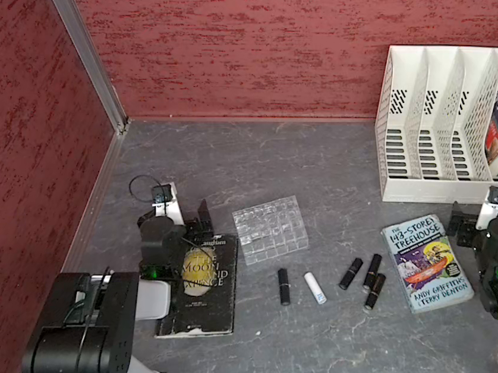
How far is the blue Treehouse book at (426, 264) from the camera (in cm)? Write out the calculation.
Opposite edges: (408, 220), (445, 308)
Physical size: about 20.5 cm
Size in pixels = sqrt((445 - 408)^2 + (308 - 220)^2) = 95 px
Focal length: about 430 px
Distance from the camera = focal length * physical size / size in pixels = 430 * 20.5 / 95 = 92.8 cm
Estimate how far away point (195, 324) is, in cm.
85.3
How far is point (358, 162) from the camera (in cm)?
114.8
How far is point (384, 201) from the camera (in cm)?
105.5
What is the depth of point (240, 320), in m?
0.88
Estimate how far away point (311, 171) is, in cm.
112.0
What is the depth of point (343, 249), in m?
0.98
